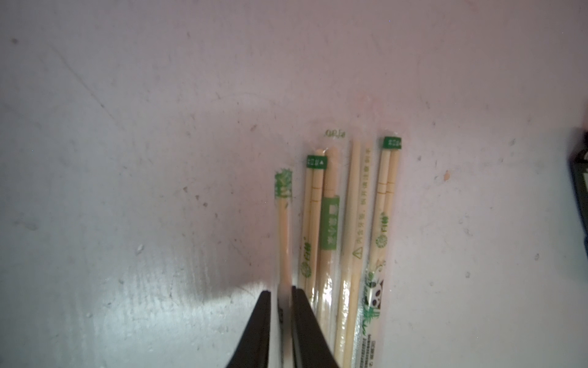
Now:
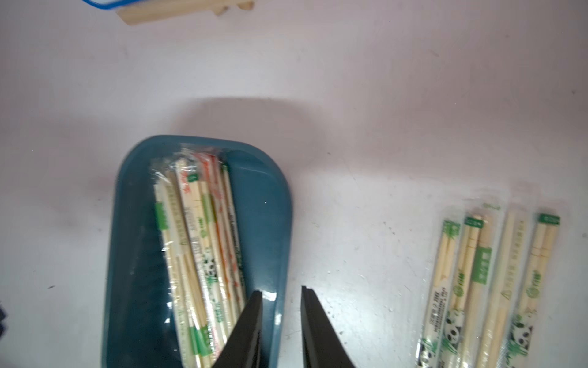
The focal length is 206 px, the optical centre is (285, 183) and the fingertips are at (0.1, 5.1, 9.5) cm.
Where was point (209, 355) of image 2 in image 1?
out of view
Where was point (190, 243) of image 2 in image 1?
out of view
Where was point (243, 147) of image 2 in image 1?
out of view
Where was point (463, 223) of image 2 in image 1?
[303, 165]
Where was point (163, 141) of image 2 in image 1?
out of view
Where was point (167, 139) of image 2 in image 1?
out of view
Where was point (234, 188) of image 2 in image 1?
out of view
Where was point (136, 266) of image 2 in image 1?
out of view
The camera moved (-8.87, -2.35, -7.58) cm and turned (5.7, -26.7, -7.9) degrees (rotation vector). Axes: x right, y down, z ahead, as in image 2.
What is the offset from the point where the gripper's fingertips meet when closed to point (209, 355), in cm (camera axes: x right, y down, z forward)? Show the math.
In image 1: out of view, so can't triangulate
Estimated depth ≈ 20.0 cm
Right of the camera ≈ -7.3 cm
Down from the camera ≈ 15.5 cm
From the fingertips = (right, down, depth) - fingertips = (-7.3, 15.5, 20.0) - (0.1, 5.1, 9.5) = (-7.4, 10.4, 10.5) cm
Between the fingers? no
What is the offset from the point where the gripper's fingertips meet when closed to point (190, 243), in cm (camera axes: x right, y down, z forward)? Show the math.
In image 1: out of view, so can't triangulate
Estimated depth ≈ 20.8 cm
Right of the camera ≈ -9.5 cm
Down from the camera ≈ 5.6 cm
From the fingertips = (right, down, depth) - fingertips = (-9.5, 5.6, 20.8) - (0.1, 5.1, 9.5) = (-9.6, 0.5, 11.3) cm
Between the fingers? no
